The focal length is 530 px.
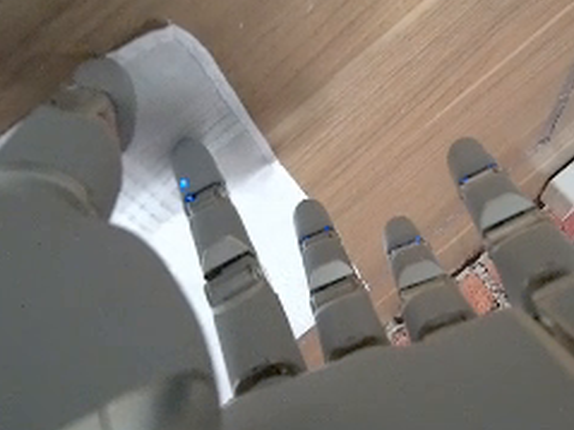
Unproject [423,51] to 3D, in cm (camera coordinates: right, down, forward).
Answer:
(6.2, -6.8, 24.5)

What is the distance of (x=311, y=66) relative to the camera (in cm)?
19.9

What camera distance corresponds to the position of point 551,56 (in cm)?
36.2

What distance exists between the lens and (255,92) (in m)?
0.19

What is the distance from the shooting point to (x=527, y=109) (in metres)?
0.42

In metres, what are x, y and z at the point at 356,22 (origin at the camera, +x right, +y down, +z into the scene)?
(0.026, -0.065, 0.198)

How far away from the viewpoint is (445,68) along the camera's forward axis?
0.27 m

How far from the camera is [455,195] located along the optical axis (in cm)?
47.7

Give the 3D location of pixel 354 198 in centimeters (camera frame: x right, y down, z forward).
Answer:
(4.1, -0.9, 32.7)

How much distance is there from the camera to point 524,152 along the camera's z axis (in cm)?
52.7

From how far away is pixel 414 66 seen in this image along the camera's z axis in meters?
0.25

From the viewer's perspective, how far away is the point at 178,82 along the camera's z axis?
0.510 ft
